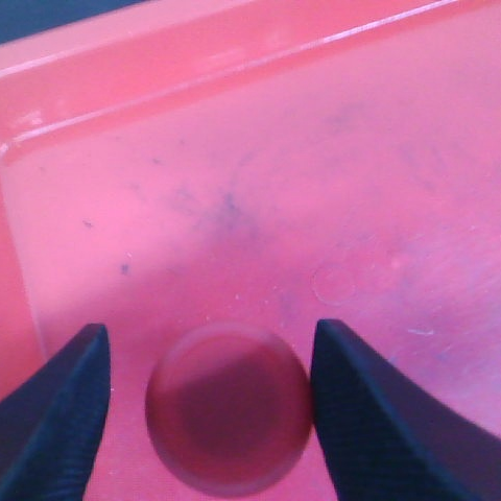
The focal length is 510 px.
<question>Seen from my wrist camera, is the red tray above or below my line, and how far?</question>
<answer>up by 1.1 cm</answer>
<question>After a 9.6 cm push forward along its pointing axis, is the end effector still shy of the red tray?
A: No B: Yes</question>
<answer>B</answer>
<question>Which side of the fingers is the red tray on, and how far over?
A: left by 2.1 cm B: right by 2.1 cm</question>
<answer>A</answer>
